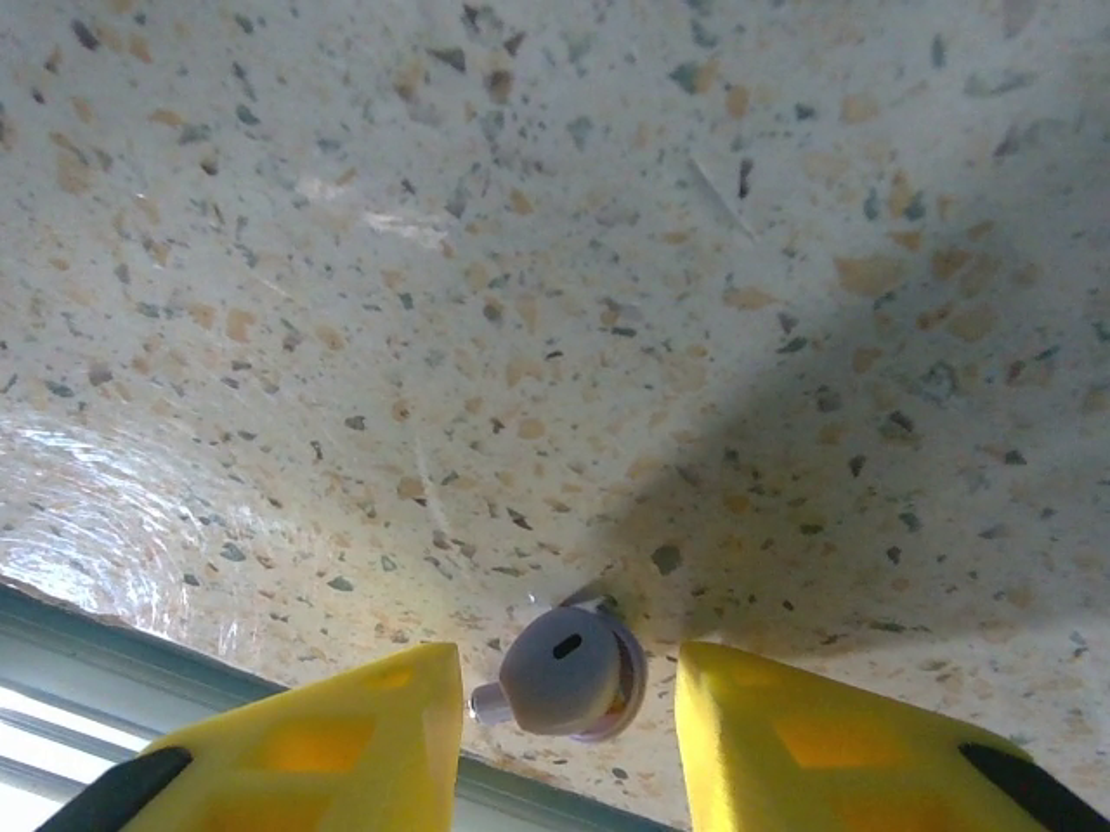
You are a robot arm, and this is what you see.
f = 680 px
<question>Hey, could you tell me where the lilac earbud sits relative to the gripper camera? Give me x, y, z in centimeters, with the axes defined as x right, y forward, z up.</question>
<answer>(0.1, 8.3, -3.0)</answer>
